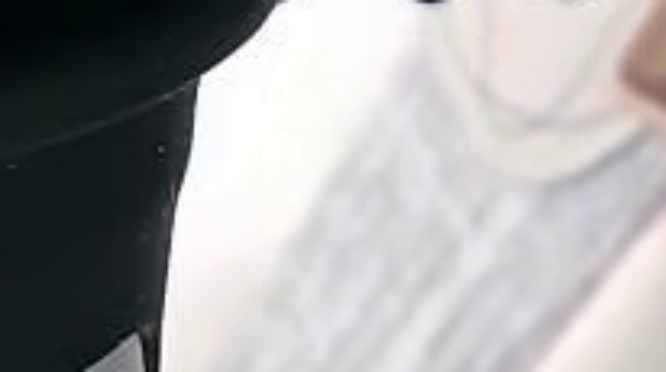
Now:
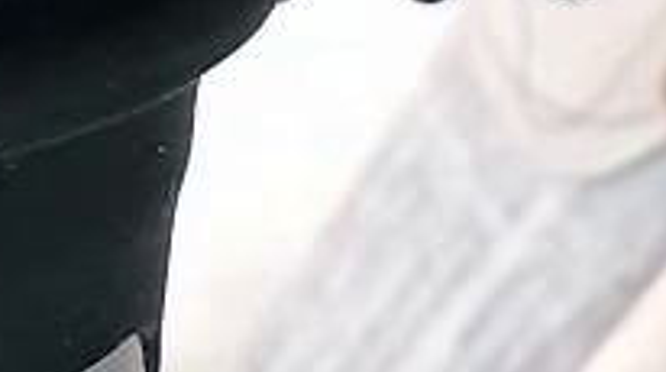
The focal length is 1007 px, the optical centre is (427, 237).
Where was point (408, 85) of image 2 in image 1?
[375, 95]
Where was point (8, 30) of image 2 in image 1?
on the gripper
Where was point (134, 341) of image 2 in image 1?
on the gripper
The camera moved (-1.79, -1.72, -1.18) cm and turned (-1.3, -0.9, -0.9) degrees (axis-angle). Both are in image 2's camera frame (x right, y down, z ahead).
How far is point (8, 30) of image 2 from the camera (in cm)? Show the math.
Match in image 1: it moves with the camera, so can't triangulate
Depth by eye ≈ 5.3 cm
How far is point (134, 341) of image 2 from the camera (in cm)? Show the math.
Match in image 1: it moves with the camera, so can't triangulate
Depth by eye ≈ 7.0 cm
